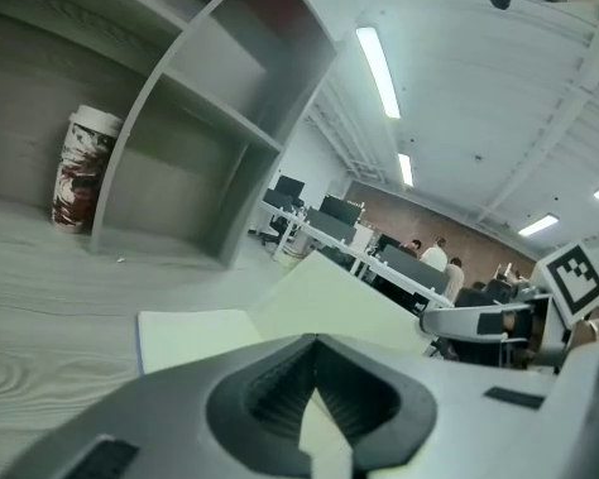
1. For this image, is the spot at (381, 194) less than 10 meters away from the camera? Yes or no?
Yes
2. For this image, is the spot at (324, 346) less than 0.2 meters away from the camera? Yes or no?
Yes
3. For this image, is the spot at (303, 161) less than 2 meters away from the camera? Yes or no?
No
4. For this image, is the spot at (470, 200) less than 1 meter away from the camera? Yes or no?
No
5. For this image, is the spot at (257, 191) less than 0.5 meters away from the camera? Yes or no?
Yes
6. For this image, is the spot at (315, 417) less than 0.07 meters away from the camera? Yes or no?
No
7. Find the depth of the spot at (362, 143). No need to be exact.
3.4 meters
8. Please determine how far apart the spot at (303, 161) and the spot at (362, 143) are. No need to be exact.
1.3 meters
